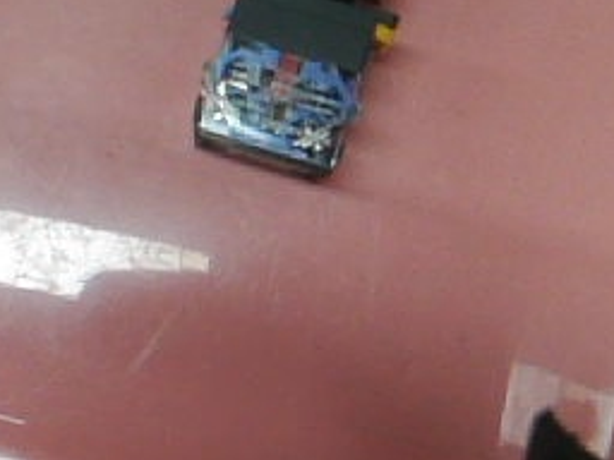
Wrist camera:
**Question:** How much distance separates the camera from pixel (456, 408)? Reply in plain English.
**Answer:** Depth: 30.2 centimetres.

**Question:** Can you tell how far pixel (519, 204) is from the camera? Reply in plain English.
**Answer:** Its depth is about 31.0 centimetres.

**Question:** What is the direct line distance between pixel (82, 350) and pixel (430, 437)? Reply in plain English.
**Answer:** Approximately 8.9 centimetres.

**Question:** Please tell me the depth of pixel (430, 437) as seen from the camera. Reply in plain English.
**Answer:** About 30.0 centimetres.

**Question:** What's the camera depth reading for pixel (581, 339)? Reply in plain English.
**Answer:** Estimated at 30.9 centimetres.

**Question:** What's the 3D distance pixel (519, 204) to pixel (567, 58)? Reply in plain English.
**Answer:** Best guess: 4.0 centimetres.

